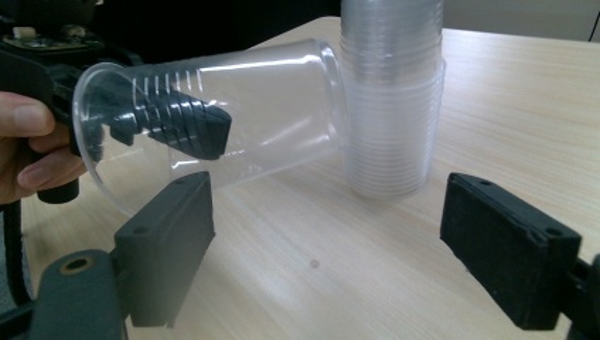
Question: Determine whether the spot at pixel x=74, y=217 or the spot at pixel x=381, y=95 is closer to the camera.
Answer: I'd say the spot at pixel x=381, y=95.

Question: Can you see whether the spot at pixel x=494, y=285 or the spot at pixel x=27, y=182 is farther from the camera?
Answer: The farther one is the spot at pixel x=27, y=182.

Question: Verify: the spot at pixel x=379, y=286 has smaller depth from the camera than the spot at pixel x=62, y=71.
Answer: no

